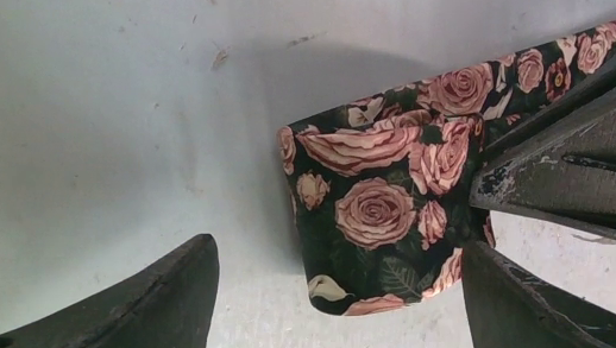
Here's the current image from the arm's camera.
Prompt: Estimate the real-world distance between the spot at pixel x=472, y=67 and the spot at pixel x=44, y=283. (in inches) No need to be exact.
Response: 7 inches

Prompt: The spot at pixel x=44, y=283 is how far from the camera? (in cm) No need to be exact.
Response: 15 centimetres

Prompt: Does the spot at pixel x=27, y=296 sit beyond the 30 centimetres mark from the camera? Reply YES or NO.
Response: NO

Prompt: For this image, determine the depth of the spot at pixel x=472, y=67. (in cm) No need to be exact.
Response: 23 centimetres

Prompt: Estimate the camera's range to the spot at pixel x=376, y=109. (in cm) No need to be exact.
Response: 20 centimetres

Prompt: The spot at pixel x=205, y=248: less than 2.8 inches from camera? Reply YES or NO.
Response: NO

